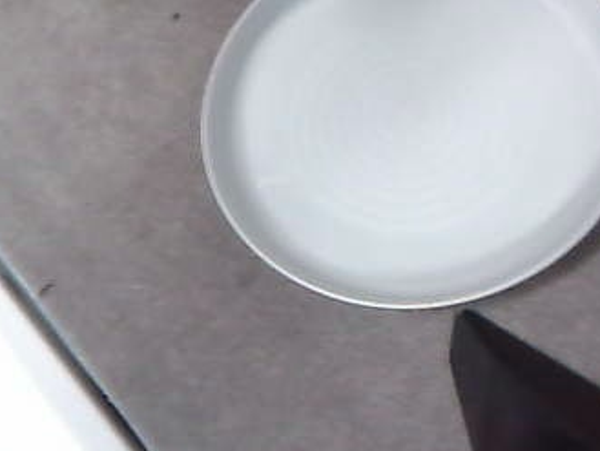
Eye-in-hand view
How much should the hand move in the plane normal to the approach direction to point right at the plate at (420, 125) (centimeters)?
Right 9.7 centimeters, down 5.4 centimeters

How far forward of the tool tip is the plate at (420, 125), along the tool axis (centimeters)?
Roughly 24.1 centimeters

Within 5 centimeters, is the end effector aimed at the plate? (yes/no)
No

